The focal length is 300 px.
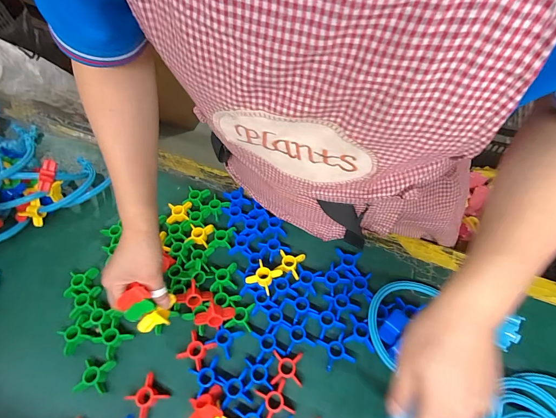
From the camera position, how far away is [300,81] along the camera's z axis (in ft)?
0.587

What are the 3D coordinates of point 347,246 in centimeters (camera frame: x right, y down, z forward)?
(11.3, 6.1, 49.6)

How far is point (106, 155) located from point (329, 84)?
293 millimetres

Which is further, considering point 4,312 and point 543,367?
point 4,312

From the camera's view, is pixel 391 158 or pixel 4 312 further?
pixel 4 312

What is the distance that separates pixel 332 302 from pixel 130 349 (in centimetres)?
30.1

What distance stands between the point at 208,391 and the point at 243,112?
35.6 cm

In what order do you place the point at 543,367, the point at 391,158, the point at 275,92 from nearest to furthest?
the point at 275,92, the point at 391,158, the point at 543,367

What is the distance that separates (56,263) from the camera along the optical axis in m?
0.514

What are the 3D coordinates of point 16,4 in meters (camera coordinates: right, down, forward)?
(-1.442, -1.126, 1.673)

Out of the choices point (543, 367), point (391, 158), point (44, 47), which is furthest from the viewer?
point (44, 47)

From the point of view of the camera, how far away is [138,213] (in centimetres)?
36.5

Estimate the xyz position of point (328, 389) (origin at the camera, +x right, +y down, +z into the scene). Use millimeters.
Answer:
(68, 241, 407)

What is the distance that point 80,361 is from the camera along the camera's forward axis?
428 millimetres

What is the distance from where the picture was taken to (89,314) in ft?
1.526

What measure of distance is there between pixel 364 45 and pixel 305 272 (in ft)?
1.207

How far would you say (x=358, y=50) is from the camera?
0.155 meters

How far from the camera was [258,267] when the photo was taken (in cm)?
47.7

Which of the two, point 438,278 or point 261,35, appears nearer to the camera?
point 261,35

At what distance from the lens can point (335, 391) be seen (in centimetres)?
40.6

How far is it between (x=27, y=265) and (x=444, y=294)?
24.45 inches

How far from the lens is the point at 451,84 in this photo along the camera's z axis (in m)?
0.150

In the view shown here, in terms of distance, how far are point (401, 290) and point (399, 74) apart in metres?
0.391
